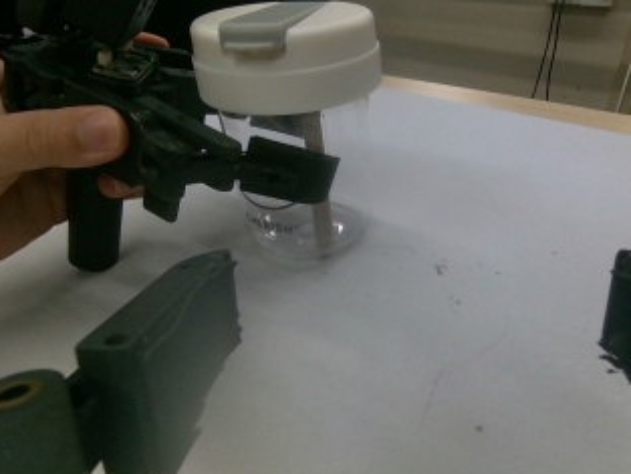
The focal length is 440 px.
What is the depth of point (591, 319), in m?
0.20
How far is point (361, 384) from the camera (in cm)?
17.4
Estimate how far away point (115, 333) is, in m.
0.06
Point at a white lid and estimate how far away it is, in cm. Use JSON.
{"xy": [287, 55], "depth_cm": 16.2}
